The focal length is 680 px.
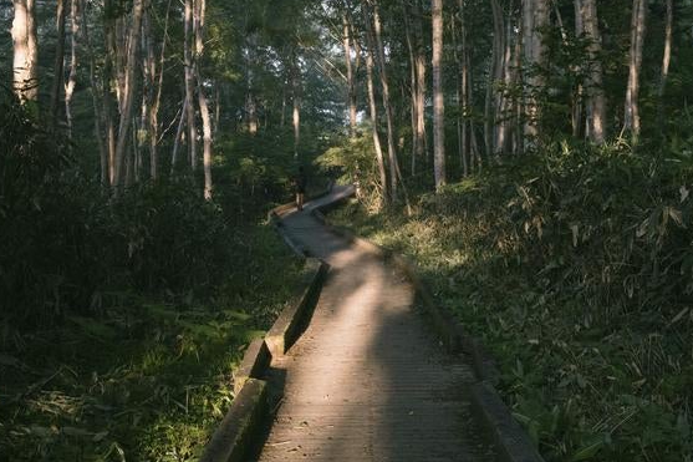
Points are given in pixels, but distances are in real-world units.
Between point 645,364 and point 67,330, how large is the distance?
15.6 feet

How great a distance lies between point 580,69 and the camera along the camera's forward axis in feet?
32.7

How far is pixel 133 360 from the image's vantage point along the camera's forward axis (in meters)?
6.17

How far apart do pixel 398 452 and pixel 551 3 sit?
11.5m

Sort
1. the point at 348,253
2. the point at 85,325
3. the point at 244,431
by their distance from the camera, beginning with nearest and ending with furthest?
the point at 244,431 → the point at 85,325 → the point at 348,253

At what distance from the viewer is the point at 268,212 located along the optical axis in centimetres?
3114

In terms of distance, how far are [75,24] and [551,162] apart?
23.5m

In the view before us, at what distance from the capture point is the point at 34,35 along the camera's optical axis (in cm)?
1382

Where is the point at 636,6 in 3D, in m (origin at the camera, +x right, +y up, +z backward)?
(6.49, 5.01, -15.17)

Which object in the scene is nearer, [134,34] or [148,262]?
[148,262]

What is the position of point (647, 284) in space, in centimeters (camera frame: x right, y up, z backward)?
(253, -45, -568)

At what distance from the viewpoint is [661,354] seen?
193 inches

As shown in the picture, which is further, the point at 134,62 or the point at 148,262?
the point at 134,62

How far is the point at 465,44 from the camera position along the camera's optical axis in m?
22.2

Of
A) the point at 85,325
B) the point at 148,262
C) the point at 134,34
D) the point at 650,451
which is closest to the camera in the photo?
the point at 650,451

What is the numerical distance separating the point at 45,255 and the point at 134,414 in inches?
75.7

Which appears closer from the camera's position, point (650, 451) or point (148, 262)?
point (650, 451)

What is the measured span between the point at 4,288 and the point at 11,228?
0.48 meters

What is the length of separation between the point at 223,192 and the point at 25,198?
2257 cm

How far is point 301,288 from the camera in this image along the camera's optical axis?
10621mm

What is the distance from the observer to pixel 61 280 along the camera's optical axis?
228 inches

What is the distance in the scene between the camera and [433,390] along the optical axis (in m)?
6.29

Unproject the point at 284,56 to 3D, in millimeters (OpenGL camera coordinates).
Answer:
(-3733, 10486, -41317)
